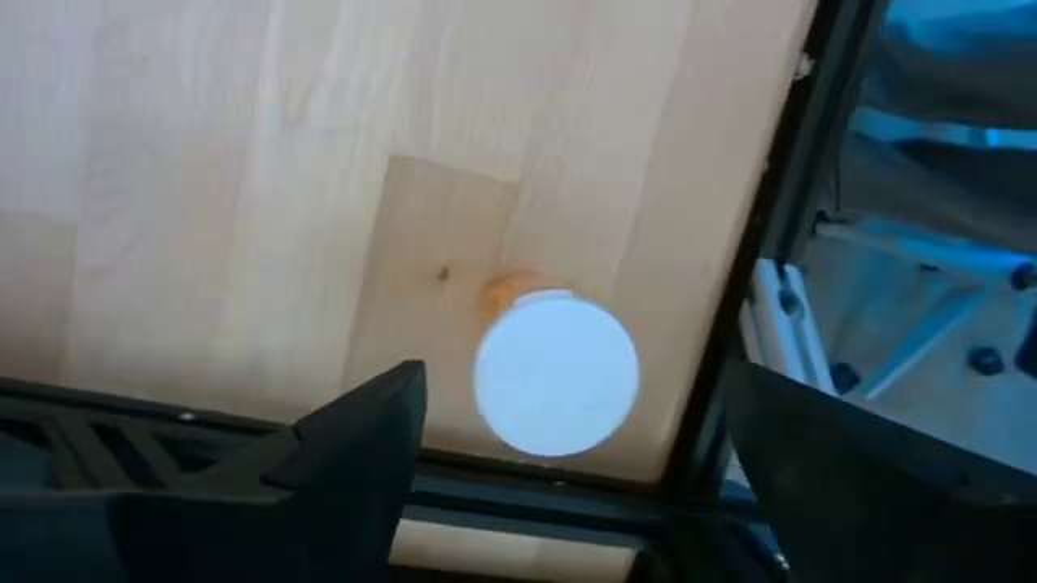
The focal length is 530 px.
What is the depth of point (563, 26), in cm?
18.8
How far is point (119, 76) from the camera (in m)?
0.17
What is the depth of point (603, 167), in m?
0.20
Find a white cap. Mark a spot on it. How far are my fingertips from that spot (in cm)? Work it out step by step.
Where the fingertips would meet: at (571, 388), depth ≈ 11.0 cm
White cap: at (556, 357), depth ≈ 14.3 cm
Forward = object depth - fingertip depth = 14.3 - 11.0 = 3.3 cm
Right of the fingertips ≈ -0.1 cm
Down from the fingertips ≈ -0.3 cm
Straight-line distance = sqrt(forward^2 + right^2 + down^2) = sqrt(3.3^2 + (-0.1)^2 + (-0.3)^2) = 3.3 cm
